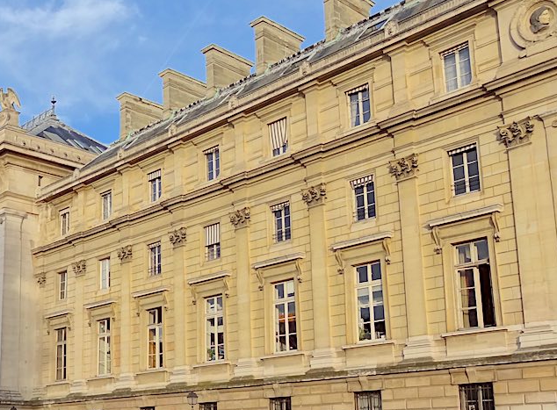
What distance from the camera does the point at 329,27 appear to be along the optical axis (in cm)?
3868

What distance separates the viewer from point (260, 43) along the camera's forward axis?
4225cm

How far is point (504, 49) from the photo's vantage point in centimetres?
2741

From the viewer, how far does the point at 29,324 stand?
43.3 metres

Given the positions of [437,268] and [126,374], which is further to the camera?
[126,374]

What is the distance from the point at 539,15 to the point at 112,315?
23.9 meters

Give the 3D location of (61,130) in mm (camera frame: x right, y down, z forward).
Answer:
(-15963, -5518, 56109)

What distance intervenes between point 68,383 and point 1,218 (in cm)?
1094

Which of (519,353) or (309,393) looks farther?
(309,393)

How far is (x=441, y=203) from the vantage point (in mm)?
27806

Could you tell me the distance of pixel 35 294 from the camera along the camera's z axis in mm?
44229

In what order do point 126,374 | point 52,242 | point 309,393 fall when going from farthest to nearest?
point 52,242
point 126,374
point 309,393

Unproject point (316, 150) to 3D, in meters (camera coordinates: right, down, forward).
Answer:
(1.45, -2.11, 31.48)

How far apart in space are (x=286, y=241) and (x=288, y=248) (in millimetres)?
439

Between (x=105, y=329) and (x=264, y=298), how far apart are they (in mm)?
11727

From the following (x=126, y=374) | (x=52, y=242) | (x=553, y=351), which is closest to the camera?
(x=553, y=351)

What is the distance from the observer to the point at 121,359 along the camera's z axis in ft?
124

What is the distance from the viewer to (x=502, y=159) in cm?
2687

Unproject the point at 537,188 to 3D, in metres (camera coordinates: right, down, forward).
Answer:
(8.01, -0.45, 25.65)

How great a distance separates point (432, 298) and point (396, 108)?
719 centimetres

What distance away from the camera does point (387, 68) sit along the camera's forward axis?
30585mm

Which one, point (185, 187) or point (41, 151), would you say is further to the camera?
point (41, 151)

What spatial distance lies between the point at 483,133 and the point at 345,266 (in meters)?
6.78
